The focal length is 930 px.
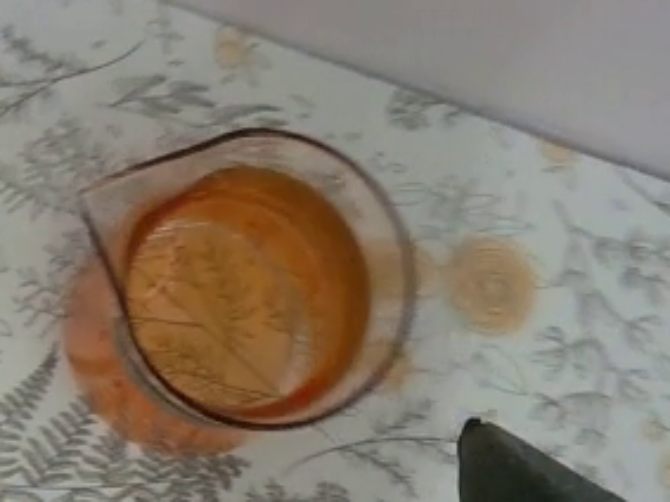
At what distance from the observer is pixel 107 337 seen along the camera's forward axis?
12.97 inches

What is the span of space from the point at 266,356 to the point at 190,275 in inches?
1.63

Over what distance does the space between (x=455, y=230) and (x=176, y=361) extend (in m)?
0.124

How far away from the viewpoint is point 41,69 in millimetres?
342

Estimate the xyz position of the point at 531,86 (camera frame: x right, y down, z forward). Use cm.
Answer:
(7.3, -6.2, 37.1)

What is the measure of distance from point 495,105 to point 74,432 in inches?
8.30

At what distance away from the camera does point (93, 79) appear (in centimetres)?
34.7

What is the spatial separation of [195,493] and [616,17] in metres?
0.214

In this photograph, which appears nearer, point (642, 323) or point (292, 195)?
point (292, 195)

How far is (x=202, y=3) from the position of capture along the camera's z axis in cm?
36.1

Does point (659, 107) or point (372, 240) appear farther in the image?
point (659, 107)

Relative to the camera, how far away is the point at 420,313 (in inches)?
14.49

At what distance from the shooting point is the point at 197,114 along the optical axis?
356 mm

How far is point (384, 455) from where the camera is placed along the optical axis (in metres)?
0.353

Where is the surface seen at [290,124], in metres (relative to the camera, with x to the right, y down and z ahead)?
(-0.018, -0.049, 0.367)

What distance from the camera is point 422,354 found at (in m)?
0.365

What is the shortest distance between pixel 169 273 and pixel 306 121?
8.2 centimetres

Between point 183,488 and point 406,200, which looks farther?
point 406,200

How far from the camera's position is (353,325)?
241 millimetres

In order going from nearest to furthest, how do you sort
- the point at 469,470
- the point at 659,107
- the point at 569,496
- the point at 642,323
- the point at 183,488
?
the point at 569,496, the point at 469,470, the point at 183,488, the point at 659,107, the point at 642,323

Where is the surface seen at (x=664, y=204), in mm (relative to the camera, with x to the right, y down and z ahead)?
(136, -18, 410)

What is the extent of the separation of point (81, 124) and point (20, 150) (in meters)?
0.025

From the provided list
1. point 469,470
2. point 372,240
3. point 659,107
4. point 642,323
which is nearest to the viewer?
point 469,470
